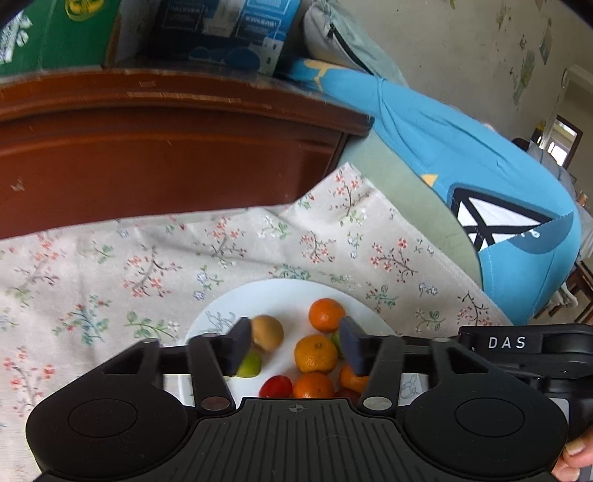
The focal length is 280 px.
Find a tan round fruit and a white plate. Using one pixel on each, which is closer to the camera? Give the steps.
Tan round fruit: at (266, 328), depth ~ 20.9 cm
White plate: at (287, 300), depth ~ 25.6 cm
Comparison: 20.9 < 25.6
Answer: tan round fruit
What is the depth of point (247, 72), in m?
0.321
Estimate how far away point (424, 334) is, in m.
0.281
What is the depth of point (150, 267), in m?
0.229
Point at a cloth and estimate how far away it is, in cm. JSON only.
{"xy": [83, 291], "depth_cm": 18.4}
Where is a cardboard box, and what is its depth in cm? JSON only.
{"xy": [241, 34], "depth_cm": 33.5}
